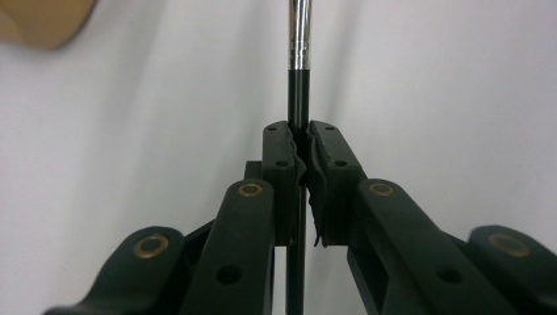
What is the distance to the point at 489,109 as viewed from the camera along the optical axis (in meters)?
0.144

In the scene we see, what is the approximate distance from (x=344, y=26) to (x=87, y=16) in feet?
0.433

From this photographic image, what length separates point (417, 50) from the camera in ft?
0.474

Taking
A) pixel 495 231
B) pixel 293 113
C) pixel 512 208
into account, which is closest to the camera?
pixel 495 231

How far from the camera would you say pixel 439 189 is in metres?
0.144

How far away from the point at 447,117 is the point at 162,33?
0.498ft

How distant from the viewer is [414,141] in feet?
0.473

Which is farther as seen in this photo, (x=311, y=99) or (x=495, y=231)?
(x=311, y=99)

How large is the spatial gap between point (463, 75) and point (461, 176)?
0.052 meters

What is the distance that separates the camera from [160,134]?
14.5cm

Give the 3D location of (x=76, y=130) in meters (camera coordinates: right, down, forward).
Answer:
(-0.103, -0.014, 0.145)

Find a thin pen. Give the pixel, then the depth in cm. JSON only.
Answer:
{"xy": [298, 79], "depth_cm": 10.4}

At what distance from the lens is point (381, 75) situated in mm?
145

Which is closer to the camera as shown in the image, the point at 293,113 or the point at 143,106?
the point at 293,113

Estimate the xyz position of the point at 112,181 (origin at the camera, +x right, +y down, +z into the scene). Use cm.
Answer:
(-8.5, 1.2, 14.5)

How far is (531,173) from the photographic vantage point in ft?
0.470

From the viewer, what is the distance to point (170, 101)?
0.476 feet

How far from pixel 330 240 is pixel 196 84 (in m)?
0.103
